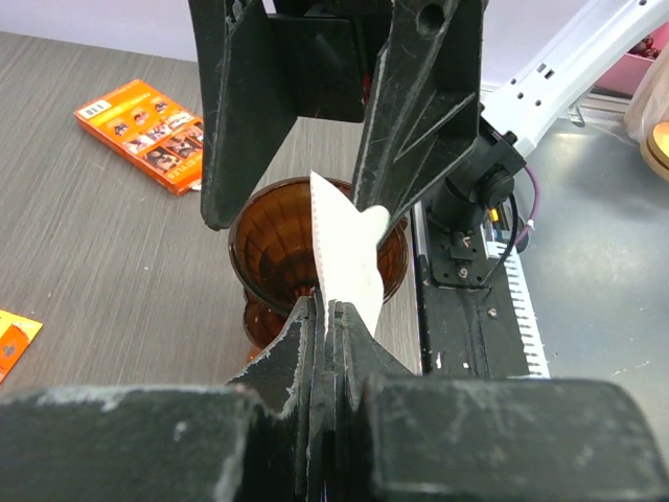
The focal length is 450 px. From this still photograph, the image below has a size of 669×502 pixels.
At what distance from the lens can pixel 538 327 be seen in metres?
0.501

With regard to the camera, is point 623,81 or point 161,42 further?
point 623,81

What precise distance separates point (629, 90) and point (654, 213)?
284mm

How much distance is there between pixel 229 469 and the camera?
1.20 inches

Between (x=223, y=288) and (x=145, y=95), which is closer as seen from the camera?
(x=223, y=288)

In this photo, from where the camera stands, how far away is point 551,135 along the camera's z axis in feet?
2.343

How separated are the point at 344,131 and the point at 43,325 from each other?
0.439 m

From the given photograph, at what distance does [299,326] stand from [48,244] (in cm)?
46.0

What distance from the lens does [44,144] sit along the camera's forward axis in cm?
54.5

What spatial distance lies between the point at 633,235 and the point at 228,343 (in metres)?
0.551

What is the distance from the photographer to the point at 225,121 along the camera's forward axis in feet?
0.567

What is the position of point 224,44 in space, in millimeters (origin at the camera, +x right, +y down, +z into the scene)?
(-41, -77, 169)

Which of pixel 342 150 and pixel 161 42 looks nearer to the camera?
pixel 342 150

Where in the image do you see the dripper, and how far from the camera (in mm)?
[277, 244], 303 mm

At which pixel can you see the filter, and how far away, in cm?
(349, 250), 13.8 cm

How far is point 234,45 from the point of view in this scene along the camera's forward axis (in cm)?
16.9

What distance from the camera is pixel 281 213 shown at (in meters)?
0.297

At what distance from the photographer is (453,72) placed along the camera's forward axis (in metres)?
0.169

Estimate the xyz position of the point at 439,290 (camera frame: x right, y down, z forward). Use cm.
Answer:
(11.9, 4.4, 51.1)
